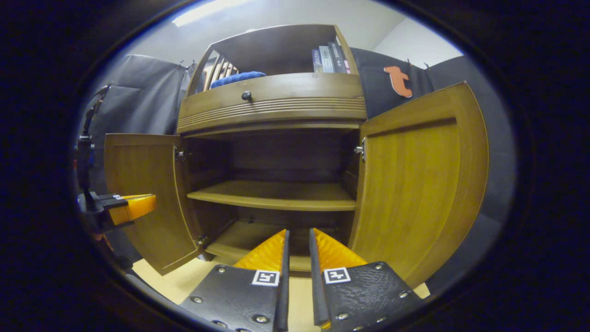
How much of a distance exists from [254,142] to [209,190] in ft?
1.079

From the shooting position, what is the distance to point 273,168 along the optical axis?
672 mm

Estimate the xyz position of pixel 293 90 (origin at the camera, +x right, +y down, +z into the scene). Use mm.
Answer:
(-5, -210, 299)

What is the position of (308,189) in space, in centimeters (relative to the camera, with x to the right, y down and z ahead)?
(4.5, 7.5, 49.3)

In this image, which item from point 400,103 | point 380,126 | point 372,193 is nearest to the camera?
point 380,126

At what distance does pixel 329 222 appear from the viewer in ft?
2.241

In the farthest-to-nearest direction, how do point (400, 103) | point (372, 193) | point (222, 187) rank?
1. point (400, 103)
2. point (222, 187)
3. point (372, 193)

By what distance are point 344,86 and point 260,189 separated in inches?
17.02

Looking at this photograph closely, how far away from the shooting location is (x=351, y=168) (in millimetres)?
432

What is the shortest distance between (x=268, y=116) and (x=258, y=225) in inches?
23.29

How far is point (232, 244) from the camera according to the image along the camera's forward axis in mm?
472

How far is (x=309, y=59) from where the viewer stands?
54.2cm

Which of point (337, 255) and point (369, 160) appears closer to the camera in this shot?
point (337, 255)

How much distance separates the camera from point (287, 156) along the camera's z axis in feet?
2.158

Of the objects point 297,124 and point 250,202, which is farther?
point 250,202

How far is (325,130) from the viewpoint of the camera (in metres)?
0.371

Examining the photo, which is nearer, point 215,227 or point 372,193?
point 372,193

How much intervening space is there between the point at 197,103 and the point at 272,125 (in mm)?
274

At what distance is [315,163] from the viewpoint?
64.8 cm

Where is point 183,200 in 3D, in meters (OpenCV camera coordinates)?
(-0.353, 0.111, 0.358)

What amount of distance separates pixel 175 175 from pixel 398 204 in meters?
0.533

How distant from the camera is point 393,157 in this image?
0.604 ft

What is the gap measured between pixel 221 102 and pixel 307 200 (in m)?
0.382
